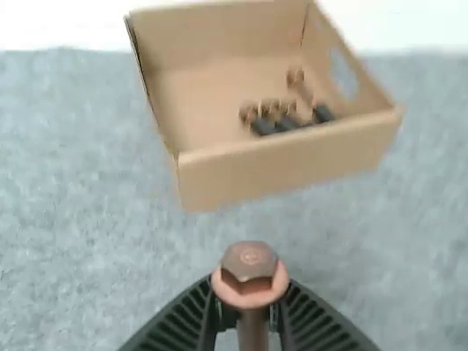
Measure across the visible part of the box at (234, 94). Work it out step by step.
Physical size ≈ 19.9 cm
Opposite edges: (154, 116), (359, 61)
Apparent size = √((359 − 154)² + (116 − 61)²) = 212 px
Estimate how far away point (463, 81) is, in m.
0.476
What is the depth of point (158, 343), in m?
0.093
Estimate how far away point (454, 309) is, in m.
0.314
